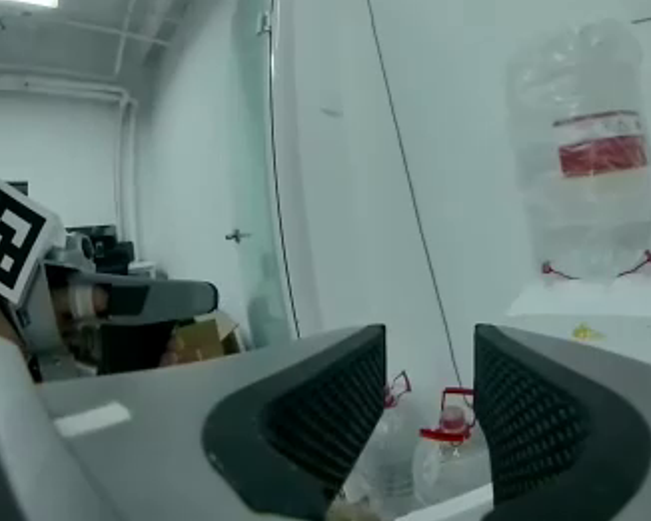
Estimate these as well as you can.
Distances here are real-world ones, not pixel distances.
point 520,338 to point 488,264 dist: 29.6 inches
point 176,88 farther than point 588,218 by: 96.6 inches
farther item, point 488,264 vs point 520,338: point 488,264
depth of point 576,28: 10.1 inches
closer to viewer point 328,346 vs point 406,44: point 328,346
